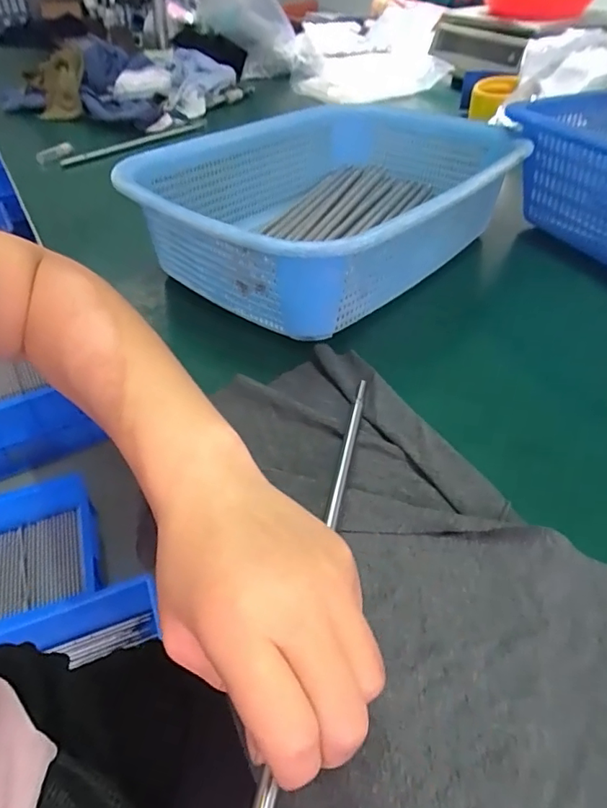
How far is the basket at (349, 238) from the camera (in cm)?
47.8
